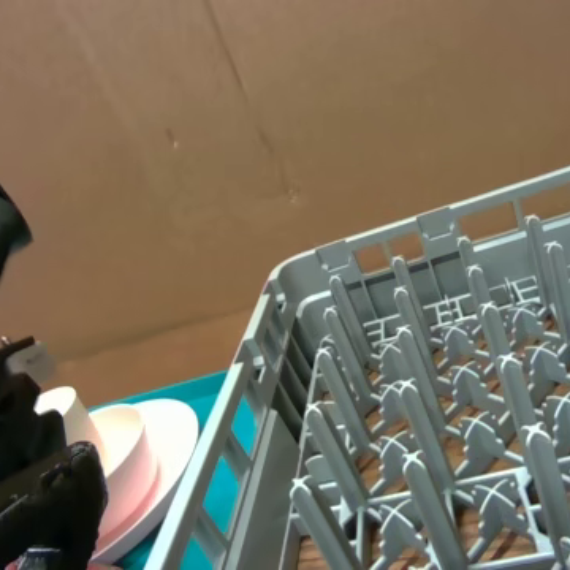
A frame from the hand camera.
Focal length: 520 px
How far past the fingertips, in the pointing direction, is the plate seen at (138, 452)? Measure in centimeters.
Something like 22.6 centimeters.
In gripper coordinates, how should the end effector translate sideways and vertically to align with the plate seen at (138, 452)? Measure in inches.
The gripper should go 6.3 inches to the left and 8.1 inches down.
